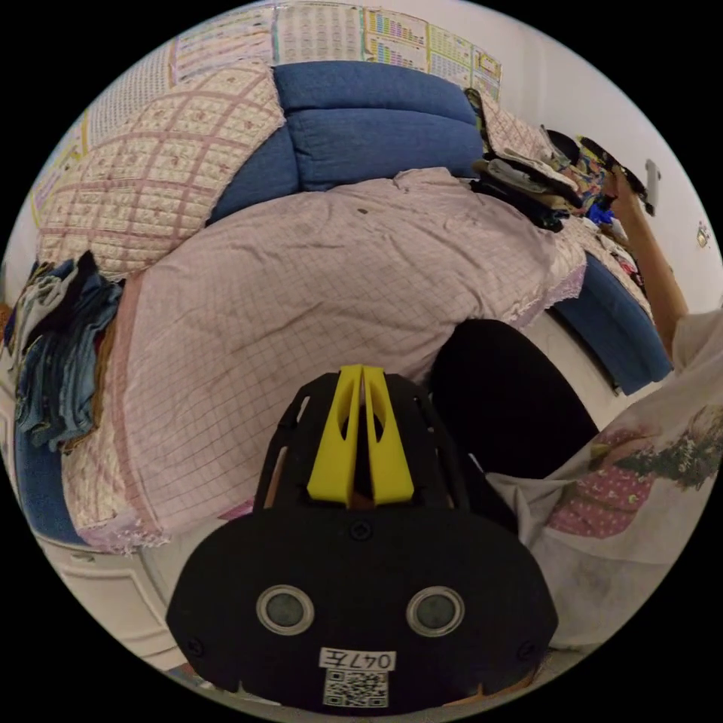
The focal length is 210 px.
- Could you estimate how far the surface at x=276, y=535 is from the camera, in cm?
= 4.4
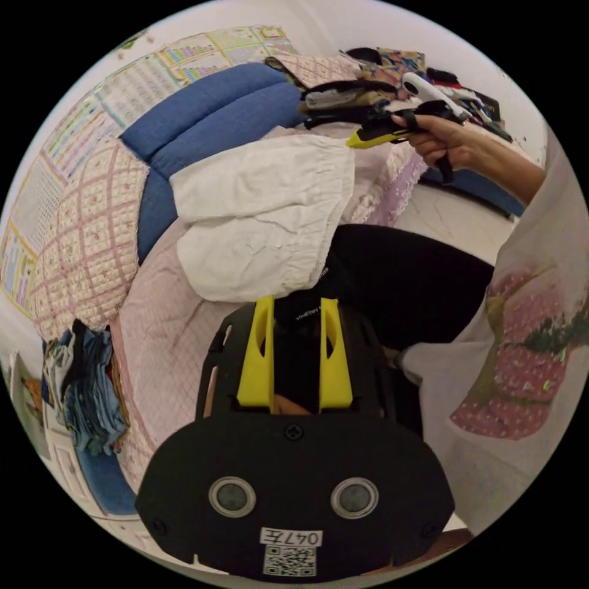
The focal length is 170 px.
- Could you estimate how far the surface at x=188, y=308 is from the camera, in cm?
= 48.1
